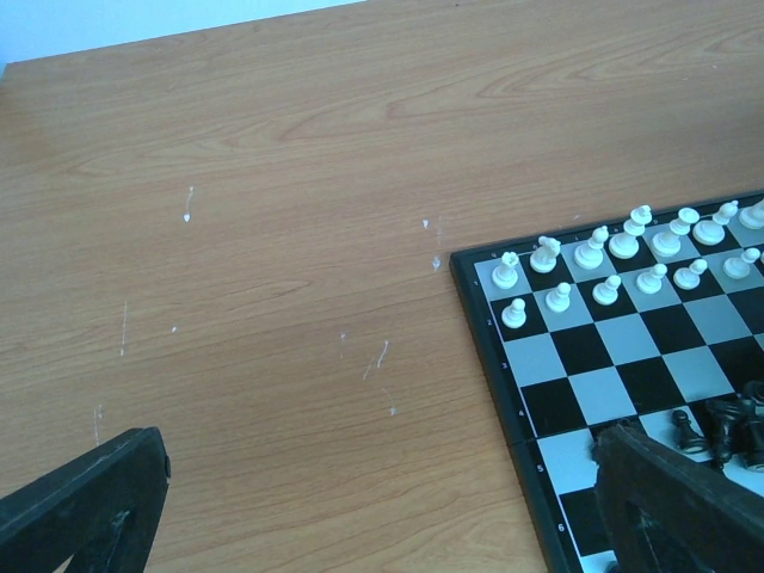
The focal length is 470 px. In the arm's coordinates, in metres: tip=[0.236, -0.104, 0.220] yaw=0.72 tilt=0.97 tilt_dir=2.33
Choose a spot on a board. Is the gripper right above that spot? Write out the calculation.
Board: at (579, 370)
Where the gripper would land: (399, 527)
Error right in the image: about 0.116 m
Error up in the image: about 0.088 m
Image right, in the arm's axes = (cos(yaw), sin(yaw)) = (cos(0.72), sin(0.72)) = (0.752, 0.659)
Image up, in the arm's axes = (-sin(yaw), cos(yaw)) = (-0.659, 0.752)
Move = error right * image right + error up * image up = 0.116 * (0.752, 0.659) + 0.088 * (-0.659, 0.752) = (0.029, 0.143) m
Goal = tip + move = (0.236, -0.104) + (0.029, 0.143) = (0.265, 0.039) m
Distance to move = sqrt(0.029^2 + 0.143^2) = 0.146 m
Lined up (within 0.02 m)? 0.146 >= 0.02, so no
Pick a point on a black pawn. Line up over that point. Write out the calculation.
Black pawn: at (690, 442)
Where the gripper would land: (399, 527)
Error right in the image: about 0.166 m
Error up in the image: about 0.042 m
Image right, in the arm's axes = (cos(yaw), sin(yaw)) = (cos(0.72), sin(0.72)) = (0.752, 0.659)
Image up, in the arm's axes = (-sin(yaw), cos(yaw)) = (-0.659, 0.752)
Move = error right * image right + error up * image up = 0.166 * (0.752, 0.659) + 0.042 * (-0.659, 0.752) = (0.097, 0.141) m
Goal = tip + move = (0.236, -0.104) + (0.097, 0.141) = (0.333, 0.037) m
Distance to move = sqrt(0.097^2 + 0.141^2) = 0.171 m
Already lined up (within 0.02 m)? 0.171 >= 0.02, so no
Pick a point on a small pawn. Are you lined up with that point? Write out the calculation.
Small pawn: at (688, 275)
Where the gripper would land: (399, 527)
Error right in the image: about 0.199 m
Error up in the image: about 0.151 m
Image right, in the arm's axes = (cos(yaw), sin(yaw)) = (cos(0.72), sin(0.72)) = (0.752, 0.659)
Image up, in the arm's axes = (-sin(yaw), cos(yaw)) = (-0.659, 0.752)
Move = error right * image right + error up * image up = 0.199 * (0.752, 0.659) + 0.151 * (-0.659, 0.752) = (0.050, 0.245) m
Goal = tip + move = (0.236, -0.104) + (0.050, 0.245) = (0.286, 0.141) m
Distance to move = sqrt(0.050^2 + 0.245^2) = 0.250 m
Lined up (within 0.02 m)? 0.250 >= 0.02, so no
